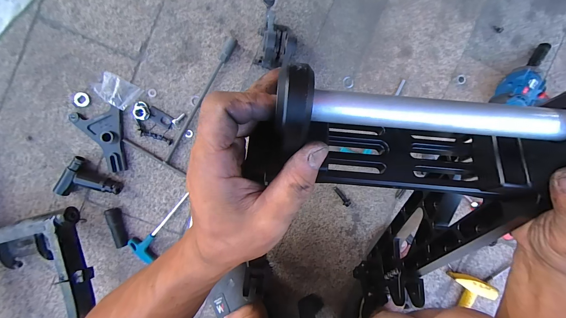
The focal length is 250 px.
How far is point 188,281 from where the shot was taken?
17.5 cm

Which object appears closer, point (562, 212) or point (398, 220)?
point (562, 212)

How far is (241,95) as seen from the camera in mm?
139

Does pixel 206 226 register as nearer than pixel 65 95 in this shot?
Yes

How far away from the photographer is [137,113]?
480mm

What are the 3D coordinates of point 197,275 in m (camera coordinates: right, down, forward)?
(-0.058, 0.080, 0.172)

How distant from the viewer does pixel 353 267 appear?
0.549 meters

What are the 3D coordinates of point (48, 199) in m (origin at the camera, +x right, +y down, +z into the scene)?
(-0.456, 0.078, 0.489)

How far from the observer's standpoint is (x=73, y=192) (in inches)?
18.92

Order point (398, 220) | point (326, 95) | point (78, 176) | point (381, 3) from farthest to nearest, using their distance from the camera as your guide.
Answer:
point (381, 3)
point (78, 176)
point (398, 220)
point (326, 95)

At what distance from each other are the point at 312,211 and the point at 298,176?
40.6cm

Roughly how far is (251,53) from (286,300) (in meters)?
0.517

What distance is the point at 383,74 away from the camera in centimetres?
53.0

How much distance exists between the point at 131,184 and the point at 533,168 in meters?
0.574

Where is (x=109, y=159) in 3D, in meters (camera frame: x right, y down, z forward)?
(-0.333, 0.000, 0.482)

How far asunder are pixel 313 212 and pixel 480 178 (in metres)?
0.367

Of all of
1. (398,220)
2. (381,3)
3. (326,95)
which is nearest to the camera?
(326,95)

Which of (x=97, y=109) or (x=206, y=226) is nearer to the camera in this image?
(x=206, y=226)

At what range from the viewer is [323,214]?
541 millimetres

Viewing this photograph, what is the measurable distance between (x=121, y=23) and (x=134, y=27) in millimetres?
24

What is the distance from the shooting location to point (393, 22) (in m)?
0.520

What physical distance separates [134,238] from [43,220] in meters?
0.149

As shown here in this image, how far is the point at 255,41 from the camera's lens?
50.4cm
